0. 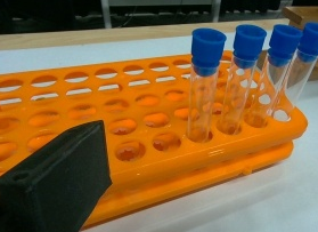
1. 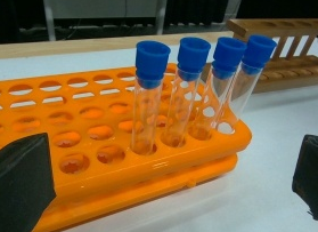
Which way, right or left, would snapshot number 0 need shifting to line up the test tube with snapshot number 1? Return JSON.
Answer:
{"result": "left"}
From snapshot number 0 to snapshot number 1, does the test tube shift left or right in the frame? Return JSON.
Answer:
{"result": "left"}
